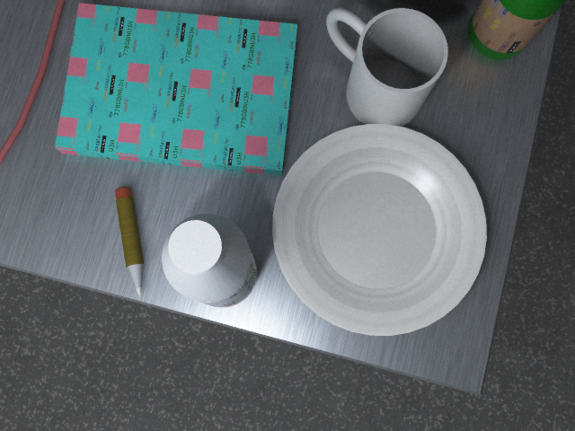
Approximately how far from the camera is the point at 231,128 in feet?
1.787

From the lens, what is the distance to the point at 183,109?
0.547 metres

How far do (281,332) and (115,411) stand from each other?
0.813 metres

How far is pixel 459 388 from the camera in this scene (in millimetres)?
529

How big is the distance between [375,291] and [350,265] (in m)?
0.029

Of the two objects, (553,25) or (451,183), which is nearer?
(451,183)

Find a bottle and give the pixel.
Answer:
[209,260]

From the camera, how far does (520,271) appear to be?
1284 millimetres

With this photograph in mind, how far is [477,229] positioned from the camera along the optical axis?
534mm

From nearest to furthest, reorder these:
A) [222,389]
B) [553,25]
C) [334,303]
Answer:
[334,303] < [553,25] < [222,389]

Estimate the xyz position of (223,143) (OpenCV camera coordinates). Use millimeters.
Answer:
(-53, -59, 542)

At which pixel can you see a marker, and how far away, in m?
(129, 234), 0.534 m

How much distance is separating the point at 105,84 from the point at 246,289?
214mm

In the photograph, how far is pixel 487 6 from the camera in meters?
0.528

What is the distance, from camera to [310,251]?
538 millimetres

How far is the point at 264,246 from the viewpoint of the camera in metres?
0.547

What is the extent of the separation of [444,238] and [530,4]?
0.190 meters

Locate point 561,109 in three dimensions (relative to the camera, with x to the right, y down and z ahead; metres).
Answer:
(0.555, -0.214, 1.341)

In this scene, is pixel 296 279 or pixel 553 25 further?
pixel 553 25
